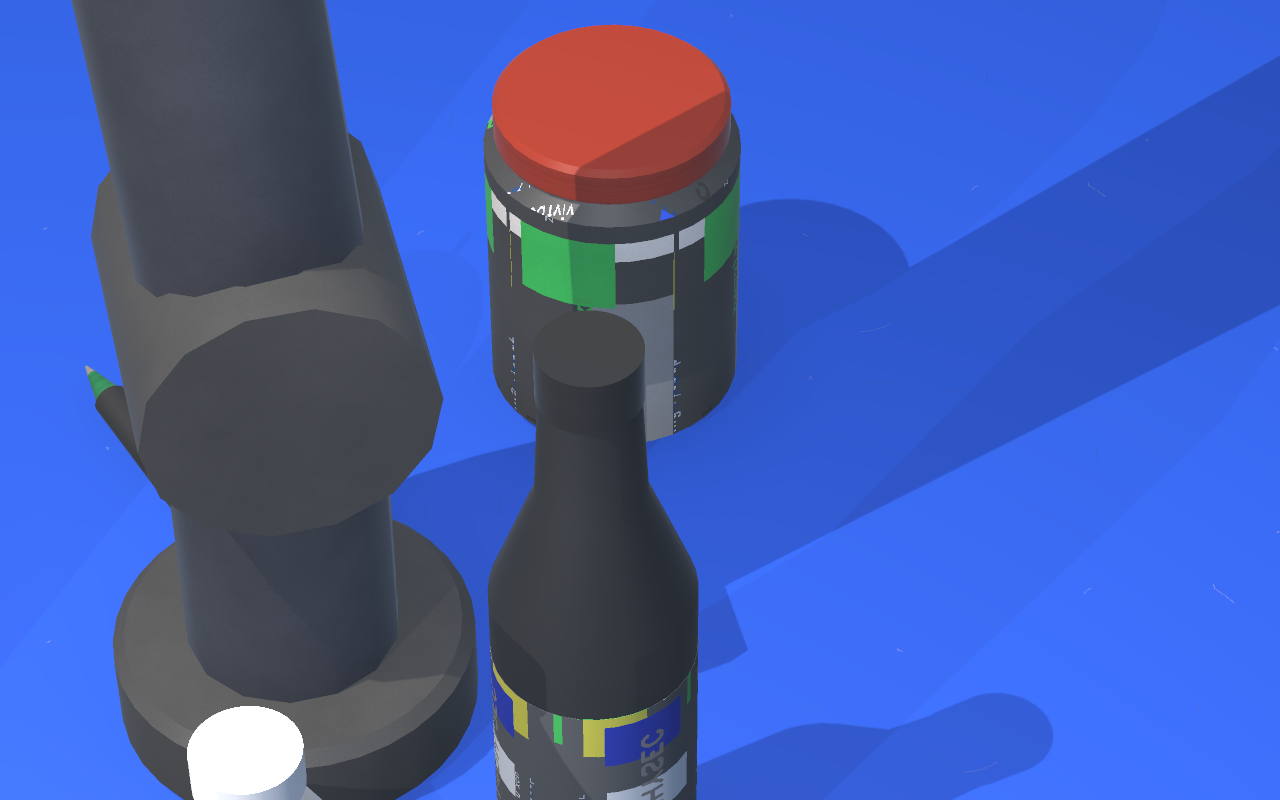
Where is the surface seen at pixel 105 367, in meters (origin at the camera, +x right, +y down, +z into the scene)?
(-0.190, -0.012, 1.335)

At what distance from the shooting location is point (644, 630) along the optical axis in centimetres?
104.8

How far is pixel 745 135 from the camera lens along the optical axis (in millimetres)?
1425

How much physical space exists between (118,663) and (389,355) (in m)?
0.185

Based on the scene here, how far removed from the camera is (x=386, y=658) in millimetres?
1188

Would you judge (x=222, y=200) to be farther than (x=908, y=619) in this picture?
No

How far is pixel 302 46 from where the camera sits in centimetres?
101.0

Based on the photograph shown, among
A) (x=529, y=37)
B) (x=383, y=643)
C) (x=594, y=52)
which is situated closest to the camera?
(x=383, y=643)

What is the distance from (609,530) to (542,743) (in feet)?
0.261

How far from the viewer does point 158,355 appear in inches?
41.59

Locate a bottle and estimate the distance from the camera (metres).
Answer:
(593, 591), 1.038 metres

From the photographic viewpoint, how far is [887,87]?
4.743 feet

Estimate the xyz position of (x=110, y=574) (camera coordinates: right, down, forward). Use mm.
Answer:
(-178, 59, 1263)

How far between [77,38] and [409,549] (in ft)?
1.126

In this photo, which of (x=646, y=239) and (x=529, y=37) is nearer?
(x=646, y=239)

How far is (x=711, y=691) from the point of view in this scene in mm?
1224

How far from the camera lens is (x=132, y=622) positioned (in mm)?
1200

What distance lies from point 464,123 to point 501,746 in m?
0.392
